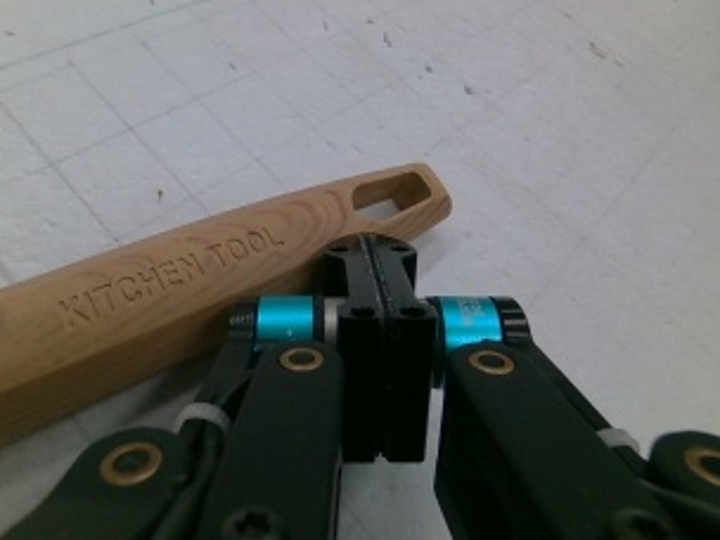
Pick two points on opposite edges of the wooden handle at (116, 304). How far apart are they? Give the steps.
Actual span ≈ 2.2 cm
Opposite edges: (99, 257), (143, 377)
Apparent span = √((143 - 99)² + (377 - 257)²) = 128 px
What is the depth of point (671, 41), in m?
0.223
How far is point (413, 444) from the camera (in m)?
0.076
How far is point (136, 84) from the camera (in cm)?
13.0
